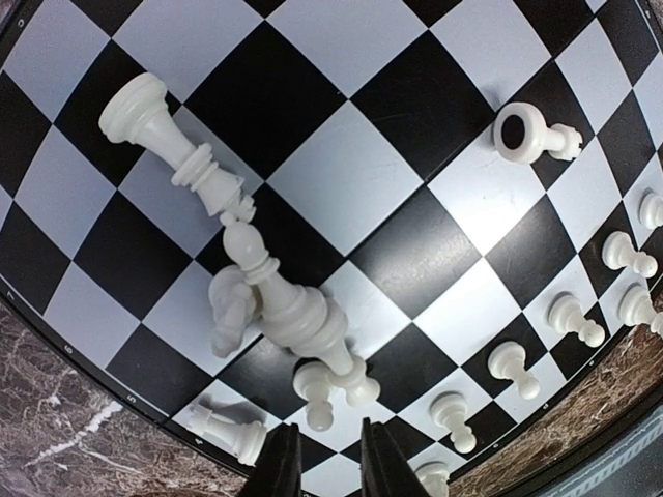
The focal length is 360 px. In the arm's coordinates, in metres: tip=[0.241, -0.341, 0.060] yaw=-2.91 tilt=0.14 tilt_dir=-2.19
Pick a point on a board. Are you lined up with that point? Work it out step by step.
Board: at (414, 104)
Spot straight below the gripper: (328, 423)
Error right in the image ~ 0.028 m
Error up in the image ~ 0.089 m
Image right, in the arm's axes = (cos(yaw), sin(yaw)) = (cos(-2.91), sin(-2.91)) = (-0.973, -0.230)
Image up, in the arm's axes = (-sin(yaw), cos(yaw)) = (0.230, -0.973)
Move = error right * image right + error up * image up = 0.028 * (-0.973, -0.230) + 0.089 * (0.230, -0.973) = (-0.007, -0.093) m
Target = tip + move = (0.241, -0.341) + (-0.007, -0.093) = (0.234, -0.434) m
Length of the move = sqrt((-0.007)**2 + (-0.093)**2) = 0.093 m
Lined up (within 0.02 m)? 0.093 >= 0.02, so no
